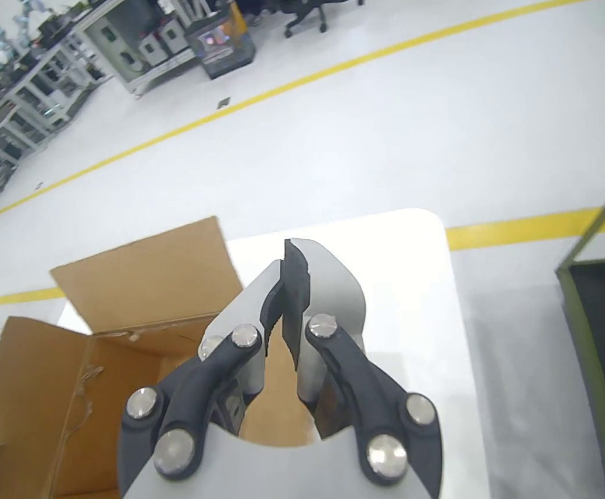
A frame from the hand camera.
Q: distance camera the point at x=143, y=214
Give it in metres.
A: Somewhere near 1.95 metres.
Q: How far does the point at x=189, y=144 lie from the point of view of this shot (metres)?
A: Approximately 2.19 metres.
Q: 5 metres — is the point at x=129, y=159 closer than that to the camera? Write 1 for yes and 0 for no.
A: 1
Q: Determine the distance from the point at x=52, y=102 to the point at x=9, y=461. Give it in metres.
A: That's roughly 5.24 metres.
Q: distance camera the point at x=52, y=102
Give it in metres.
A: Somewhere near 3.69 metres.
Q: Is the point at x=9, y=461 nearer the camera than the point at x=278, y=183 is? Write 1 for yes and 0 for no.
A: 1
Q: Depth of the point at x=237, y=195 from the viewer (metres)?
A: The depth is 1.68 metres.
